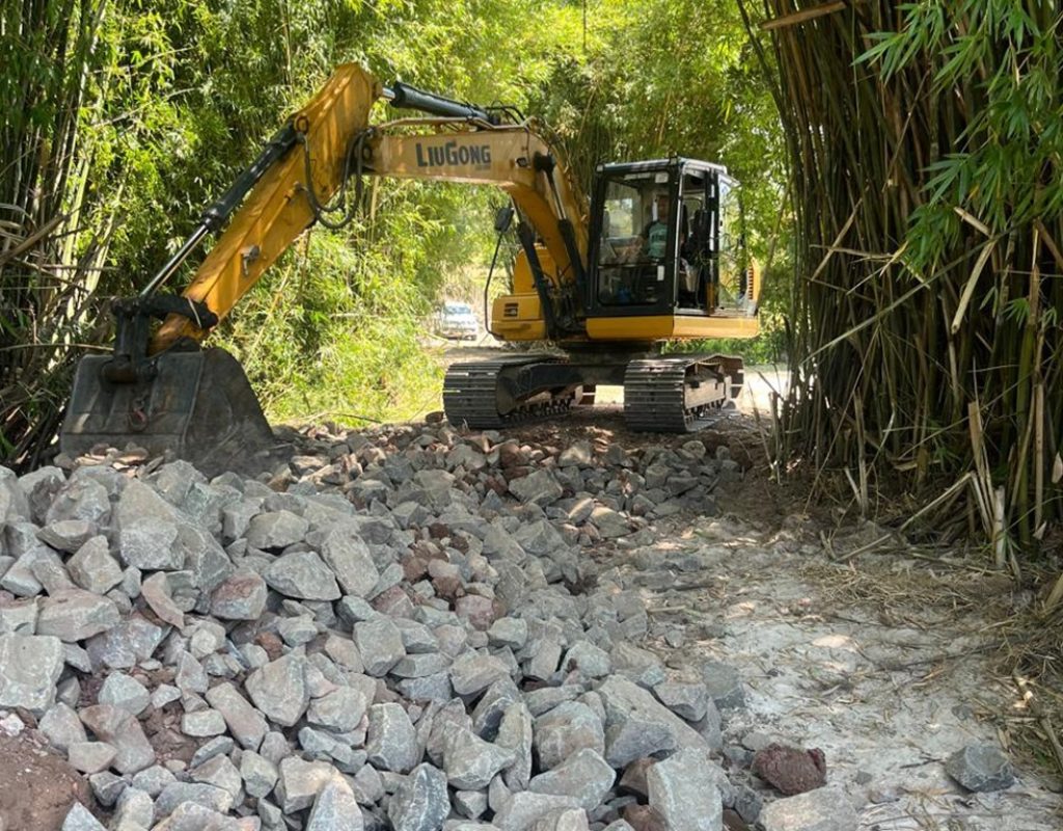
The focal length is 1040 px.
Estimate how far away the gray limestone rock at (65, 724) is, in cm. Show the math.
Endpoints: (50, 707), (83, 742)
Actual span ≈ 8.2 cm
Apparent span = √((83 - 50)² + (742 - 707)²) = 48 px
Depth = focal length × actual span / apparent span = 1040 × 8.2 / 48 = 177.7 cm
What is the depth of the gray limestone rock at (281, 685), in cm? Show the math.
Endpoints: (288, 653), (288, 727)
Actual span ≈ 14.2 cm
Apparent span = 727 - 653 = 74 px
Depth = focal length × actual span / apparent span = 1040 × 14.2 / 74 = 199.6 cm
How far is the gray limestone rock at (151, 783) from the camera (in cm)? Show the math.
Endpoints: (137, 788), (164, 767)
Actual span ≈ 5.9 cm
Apparent span = √((164 - 137)² + (788 - 767)²) = 34 px
Depth = focal length × actual span / apparent span = 1040 × 5.9 / 34 = 180.5 cm
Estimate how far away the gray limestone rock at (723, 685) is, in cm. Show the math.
Endpoints: (711, 661), (733, 709)
Actual span ≈ 13.3 cm
Apparent span = √((733 - 711)² + (709 - 661)²) = 53 px
Depth = focal length × actual span / apparent span = 1040 × 13.3 / 53 = 261.0 cm
